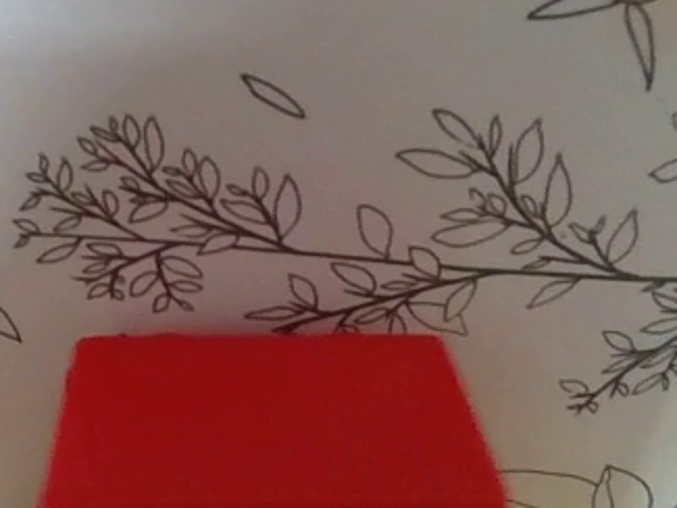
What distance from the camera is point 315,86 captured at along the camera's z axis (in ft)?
0.208

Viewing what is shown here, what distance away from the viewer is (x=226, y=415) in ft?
0.207

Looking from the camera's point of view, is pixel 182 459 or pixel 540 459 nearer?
pixel 182 459

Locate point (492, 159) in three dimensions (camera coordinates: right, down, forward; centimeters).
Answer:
(1.2, -0.8, 6.9)

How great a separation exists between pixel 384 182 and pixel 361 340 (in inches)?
0.57

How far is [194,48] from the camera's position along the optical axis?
60 mm

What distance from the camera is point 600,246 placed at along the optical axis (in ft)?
0.244

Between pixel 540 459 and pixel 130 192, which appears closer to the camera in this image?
pixel 130 192

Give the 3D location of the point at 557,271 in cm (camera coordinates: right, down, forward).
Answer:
(1.9, 0.2, 7.5)

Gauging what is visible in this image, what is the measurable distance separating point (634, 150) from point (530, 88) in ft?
0.036

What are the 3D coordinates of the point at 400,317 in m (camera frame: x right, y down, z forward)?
(0.005, 0.006, 0.076)

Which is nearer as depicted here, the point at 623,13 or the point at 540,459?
the point at 623,13

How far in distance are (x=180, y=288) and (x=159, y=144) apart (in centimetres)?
1.4

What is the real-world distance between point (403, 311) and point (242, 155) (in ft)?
0.070

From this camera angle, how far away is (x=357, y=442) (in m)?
0.062

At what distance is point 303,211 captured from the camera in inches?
2.70

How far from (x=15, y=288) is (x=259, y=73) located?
29 millimetres

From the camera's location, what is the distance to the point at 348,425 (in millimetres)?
63

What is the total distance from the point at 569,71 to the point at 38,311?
48 millimetres

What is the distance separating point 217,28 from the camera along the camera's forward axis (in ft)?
0.196

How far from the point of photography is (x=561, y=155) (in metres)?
0.069
